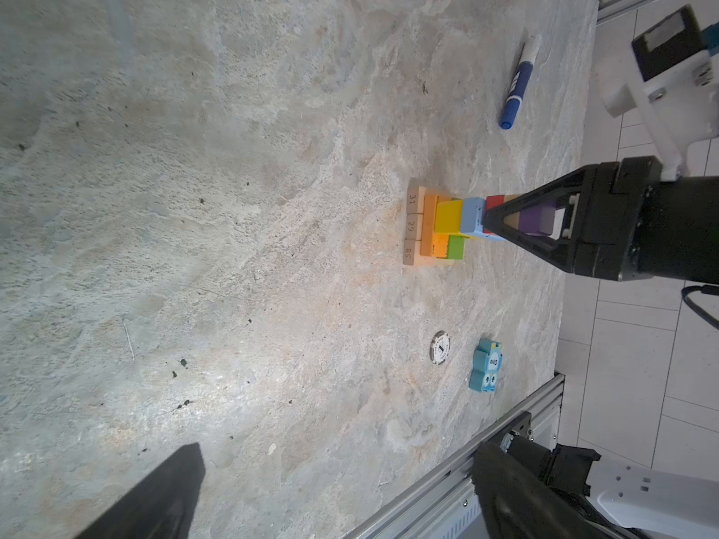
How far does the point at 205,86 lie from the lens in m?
0.19

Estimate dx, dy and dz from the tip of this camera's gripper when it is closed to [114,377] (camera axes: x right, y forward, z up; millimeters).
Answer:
(-136, 73, -2)

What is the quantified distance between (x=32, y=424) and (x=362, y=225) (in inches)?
9.84

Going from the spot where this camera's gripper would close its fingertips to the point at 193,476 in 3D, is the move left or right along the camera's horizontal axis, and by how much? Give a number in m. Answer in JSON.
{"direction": "left", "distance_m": 0.040}

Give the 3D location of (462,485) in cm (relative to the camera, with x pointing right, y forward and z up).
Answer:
(15.5, 45.1, -30.6)

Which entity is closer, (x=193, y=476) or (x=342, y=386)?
(x=193, y=476)

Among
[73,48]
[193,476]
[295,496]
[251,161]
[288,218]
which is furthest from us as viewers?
[295,496]

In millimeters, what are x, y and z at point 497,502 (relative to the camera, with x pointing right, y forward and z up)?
(37, 80, -58)

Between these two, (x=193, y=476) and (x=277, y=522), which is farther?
(x=277, y=522)

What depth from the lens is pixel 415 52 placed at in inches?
12.22

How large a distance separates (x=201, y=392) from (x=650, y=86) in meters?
0.34

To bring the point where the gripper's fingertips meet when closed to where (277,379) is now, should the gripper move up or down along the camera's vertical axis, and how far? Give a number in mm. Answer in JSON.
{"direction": "down", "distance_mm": 28}

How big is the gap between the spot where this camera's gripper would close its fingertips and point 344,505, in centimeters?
26.9

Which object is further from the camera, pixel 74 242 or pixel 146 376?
pixel 146 376

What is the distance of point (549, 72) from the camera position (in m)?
0.52

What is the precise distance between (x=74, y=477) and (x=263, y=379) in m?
0.12

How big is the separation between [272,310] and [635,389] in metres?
0.80

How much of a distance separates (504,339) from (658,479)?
0.722 ft

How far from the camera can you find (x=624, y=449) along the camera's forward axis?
2.212 feet

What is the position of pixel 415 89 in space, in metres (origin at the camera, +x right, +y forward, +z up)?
(0.055, 0.316, 0.167)

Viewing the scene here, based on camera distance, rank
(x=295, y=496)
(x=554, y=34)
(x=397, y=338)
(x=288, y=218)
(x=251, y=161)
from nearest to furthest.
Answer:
(x=251, y=161), (x=288, y=218), (x=295, y=496), (x=397, y=338), (x=554, y=34)

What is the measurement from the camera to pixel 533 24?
0.47 meters

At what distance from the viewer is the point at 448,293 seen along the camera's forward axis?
1.278 feet

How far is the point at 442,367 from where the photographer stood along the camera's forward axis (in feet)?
1.30

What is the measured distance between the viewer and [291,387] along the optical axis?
0.24m

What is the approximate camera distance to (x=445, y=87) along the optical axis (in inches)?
13.68

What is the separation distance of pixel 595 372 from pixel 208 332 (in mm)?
833
